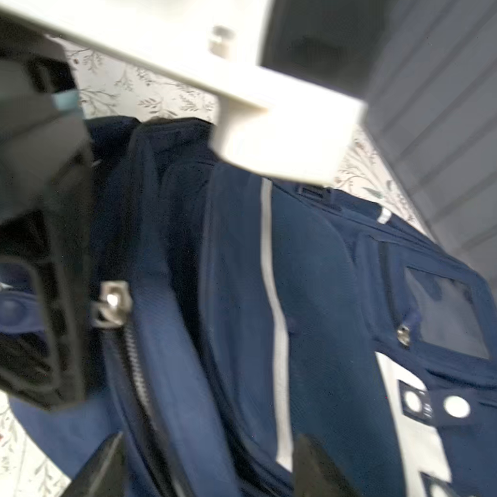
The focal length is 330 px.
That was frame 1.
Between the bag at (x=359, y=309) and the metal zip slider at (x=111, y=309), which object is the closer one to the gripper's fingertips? metal zip slider
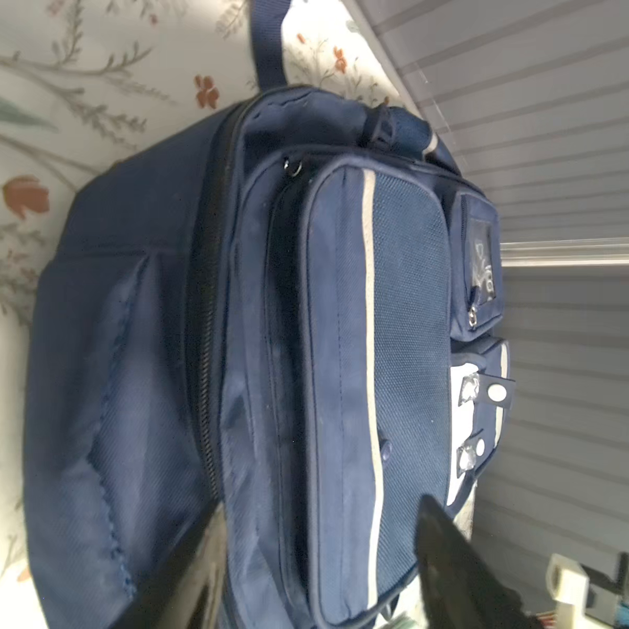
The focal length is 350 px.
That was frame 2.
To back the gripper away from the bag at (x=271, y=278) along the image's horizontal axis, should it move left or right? right
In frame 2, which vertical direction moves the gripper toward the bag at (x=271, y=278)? up
